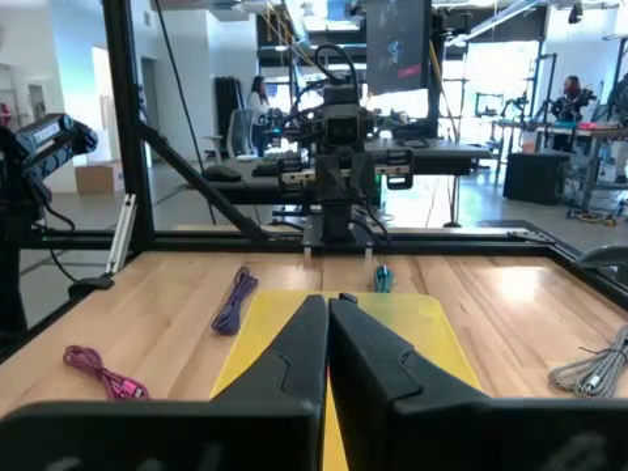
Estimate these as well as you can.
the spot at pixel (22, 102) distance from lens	4.8 meters
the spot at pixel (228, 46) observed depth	5.2 meters
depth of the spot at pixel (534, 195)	5.1 meters
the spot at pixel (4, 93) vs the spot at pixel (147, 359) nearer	the spot at pixel (147, 359)
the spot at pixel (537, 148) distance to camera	5.1 meters
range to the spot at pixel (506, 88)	5.3 meters
